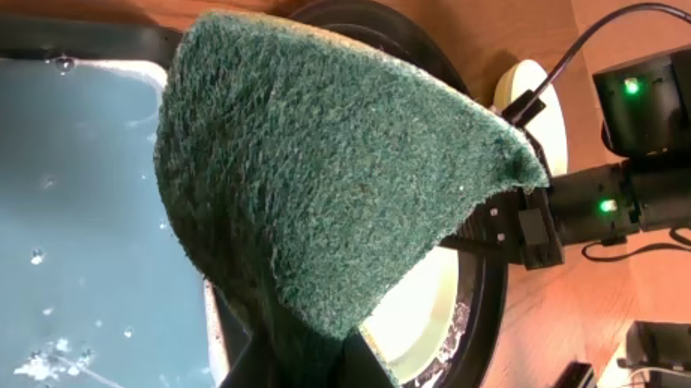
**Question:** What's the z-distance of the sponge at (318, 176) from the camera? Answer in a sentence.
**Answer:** I'd say 8.1 cm.

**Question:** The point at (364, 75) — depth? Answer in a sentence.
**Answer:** The depth is 8.1 cm.

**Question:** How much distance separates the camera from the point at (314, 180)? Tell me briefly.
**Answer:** Around 8.1 cm.

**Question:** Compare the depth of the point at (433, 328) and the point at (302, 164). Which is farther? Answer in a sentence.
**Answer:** The point at (433, 328) is farther.

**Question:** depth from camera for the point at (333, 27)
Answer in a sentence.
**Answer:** Its depth is about 38.6 cm.

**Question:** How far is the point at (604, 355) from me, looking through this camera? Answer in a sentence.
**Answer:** It's about 78.3 cm away.

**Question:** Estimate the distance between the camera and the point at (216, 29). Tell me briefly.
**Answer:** Maybe 8.4 cm.

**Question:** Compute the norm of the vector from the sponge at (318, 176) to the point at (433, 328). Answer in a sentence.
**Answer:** I get 39.2 cm.

